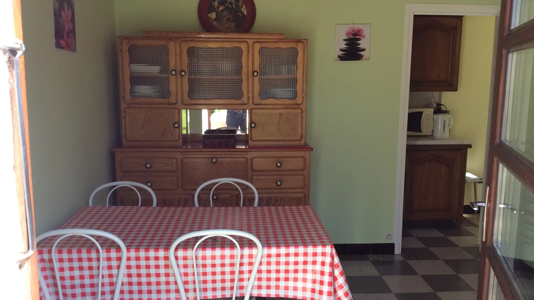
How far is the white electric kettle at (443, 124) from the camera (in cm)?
387.1
